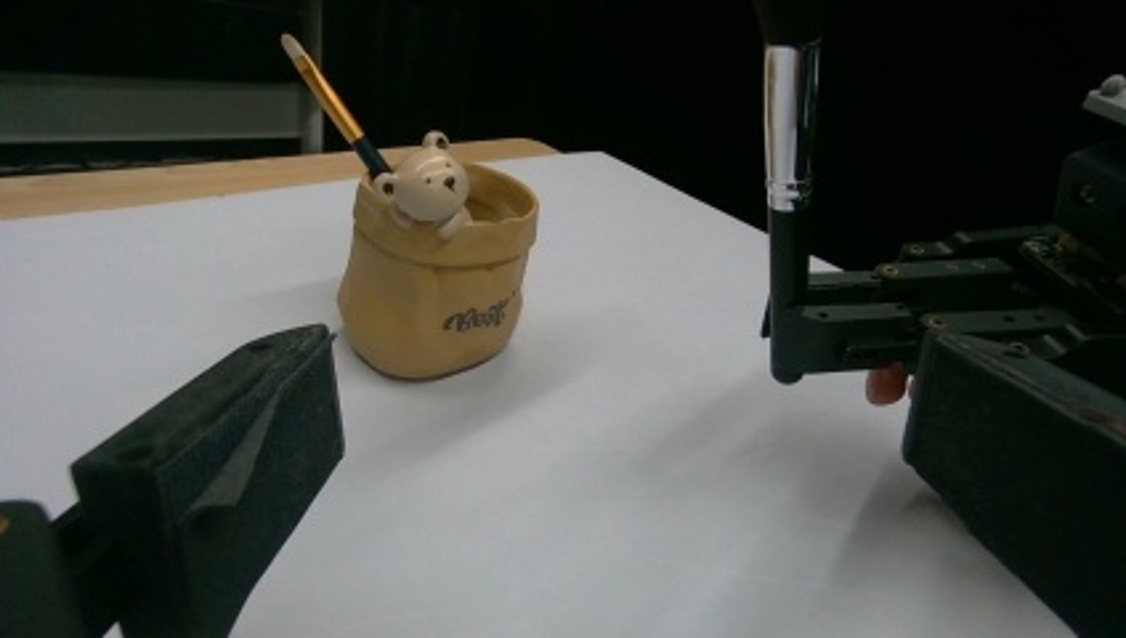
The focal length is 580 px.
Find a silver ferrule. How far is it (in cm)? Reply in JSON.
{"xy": [792, 59], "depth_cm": 14.1}
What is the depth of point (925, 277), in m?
0.20
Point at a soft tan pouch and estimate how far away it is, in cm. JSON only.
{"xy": [431, 296], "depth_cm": 23.5}
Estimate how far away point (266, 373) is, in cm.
6.7
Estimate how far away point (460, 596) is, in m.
0.18
